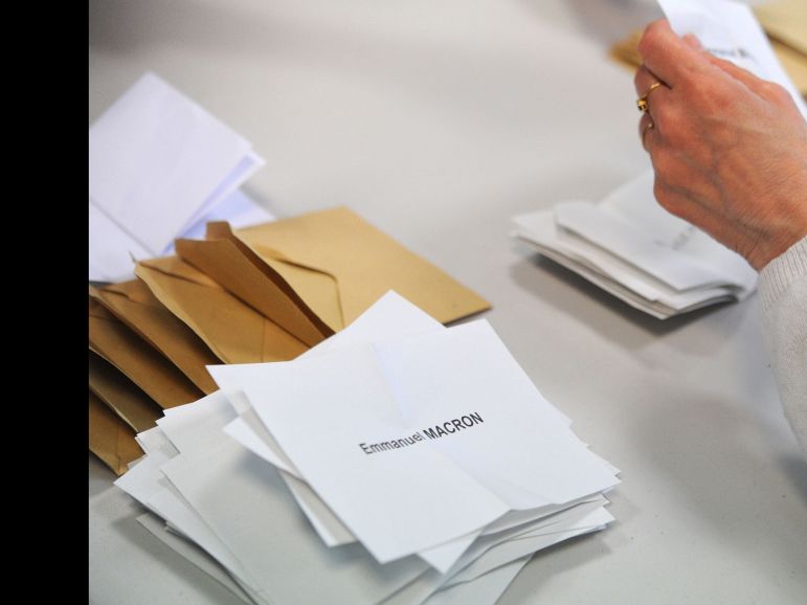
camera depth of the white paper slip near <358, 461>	486 mm
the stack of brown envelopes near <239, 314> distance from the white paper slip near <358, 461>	125 mm
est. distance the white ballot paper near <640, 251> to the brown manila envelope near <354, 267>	133 mm
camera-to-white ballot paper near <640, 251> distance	634 mm
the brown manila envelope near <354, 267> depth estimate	616 mm
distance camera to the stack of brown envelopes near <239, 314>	577 mm
